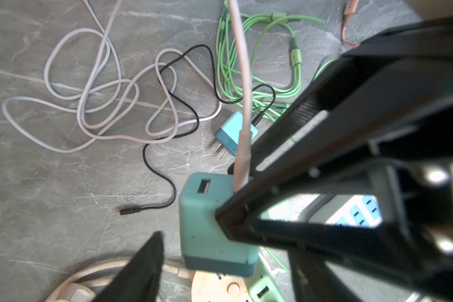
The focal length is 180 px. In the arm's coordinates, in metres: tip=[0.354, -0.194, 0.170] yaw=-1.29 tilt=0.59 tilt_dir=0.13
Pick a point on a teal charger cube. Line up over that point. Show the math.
Teal charger cube: at (212, 253)
Where the gripper would land: (224, 242)
Gap right in the image ≈ -0.007 m
Gap up in the image ≈ -0.002 m
Image right, in the arm's axes = (cos(yaw), sin(yaw)) = (cos(-1.29), sin(-1.29)) = (0.277, -0.961)
Image up, in the arm's axes = (-sin(yaw), cos(yaw)) = (0.961, 0.277)
Move = gap right * image right + gap up * image up = -0.007 * (0.277, -0.961) + (-0.002) * (0.961, 0.277) = (-0.004, 0.006) m
Target = tip + move = (0.354, -0.194) + (-0.004, 0.006) = (0.350, -0.188) m
Length of the move = sqrt((-0.004)^2 + 0.006^2) = 0.007 m
Lined up to begin with (within 0.02 m)? 0.007 < 0.02, so yes
